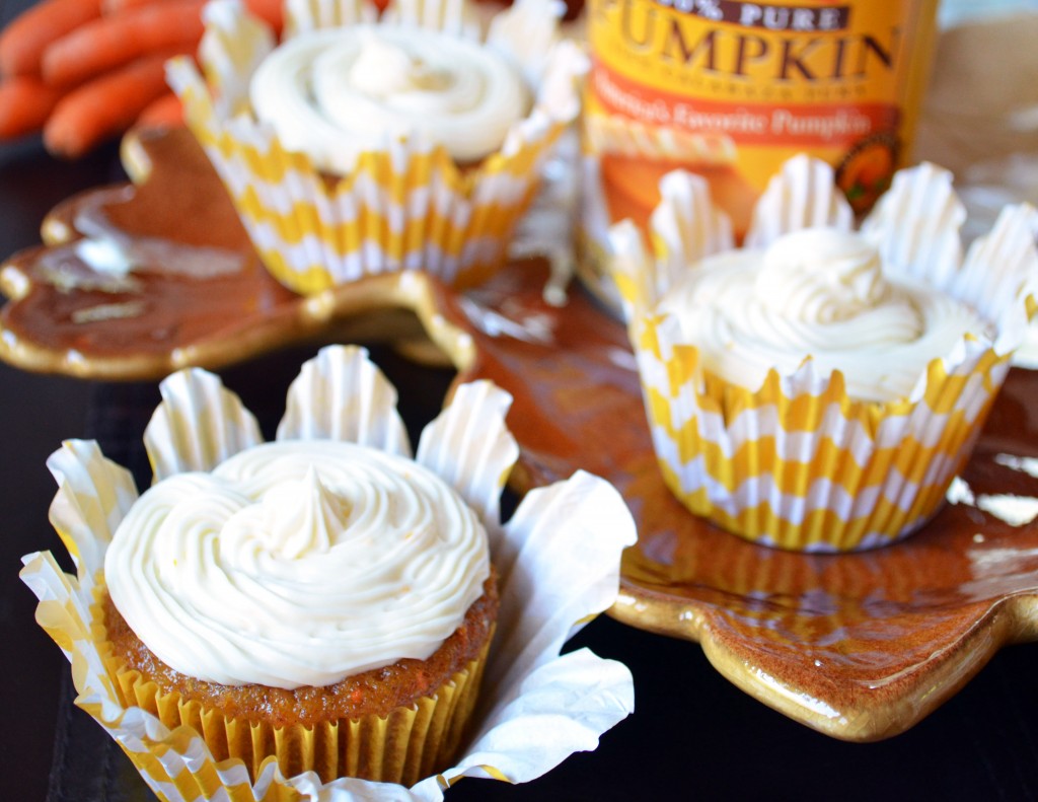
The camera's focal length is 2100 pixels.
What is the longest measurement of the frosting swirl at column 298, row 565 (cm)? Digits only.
6.3
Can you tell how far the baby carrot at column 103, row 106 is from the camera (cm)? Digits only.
58.0
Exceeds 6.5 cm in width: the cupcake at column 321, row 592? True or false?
True
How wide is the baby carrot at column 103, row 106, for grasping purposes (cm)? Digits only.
1.7
